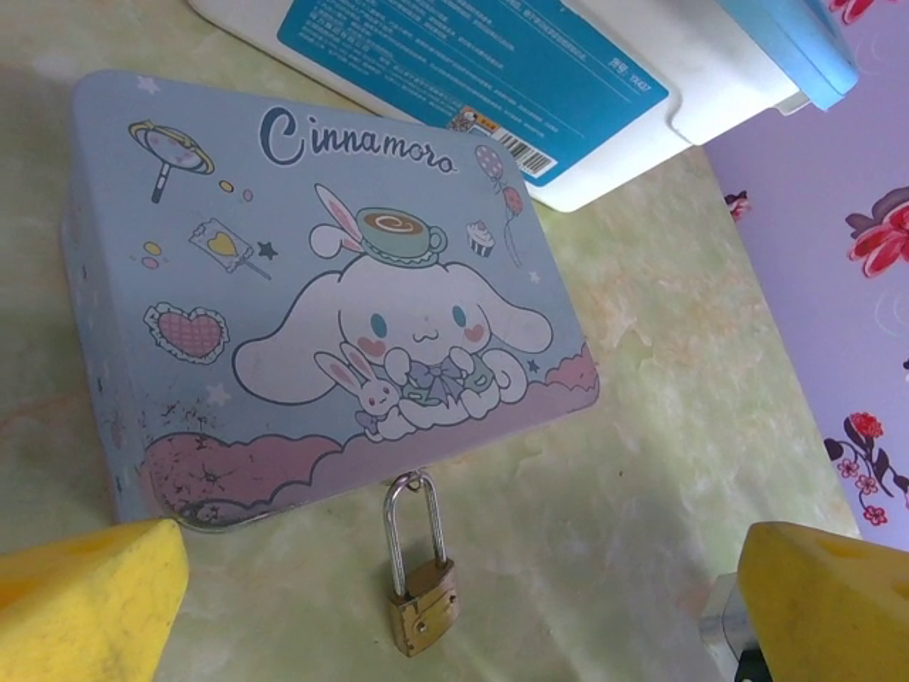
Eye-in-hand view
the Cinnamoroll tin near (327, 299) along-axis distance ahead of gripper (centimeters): 8.5
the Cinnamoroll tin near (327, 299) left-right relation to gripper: left
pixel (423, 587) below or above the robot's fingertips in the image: below
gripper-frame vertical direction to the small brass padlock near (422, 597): down
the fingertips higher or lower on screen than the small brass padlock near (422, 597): higher
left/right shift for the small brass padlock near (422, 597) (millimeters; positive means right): -15
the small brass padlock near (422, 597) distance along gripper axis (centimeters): 6.8
